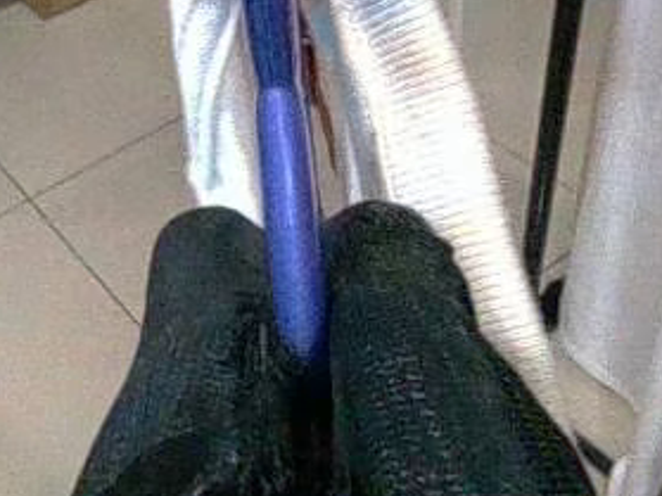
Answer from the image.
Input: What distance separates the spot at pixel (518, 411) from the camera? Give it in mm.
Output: Roughly 67 mm from the viewpoint.
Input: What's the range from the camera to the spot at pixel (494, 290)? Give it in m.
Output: Approximately 0.101 m.
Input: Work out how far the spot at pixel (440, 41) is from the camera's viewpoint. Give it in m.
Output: Close to 0.113 m.
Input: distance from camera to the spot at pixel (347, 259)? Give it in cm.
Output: Depth: 8.2 cm.
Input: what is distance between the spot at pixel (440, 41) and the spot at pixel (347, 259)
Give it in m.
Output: Looks like 0.042 m.
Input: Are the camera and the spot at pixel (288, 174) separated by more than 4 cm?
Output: yes
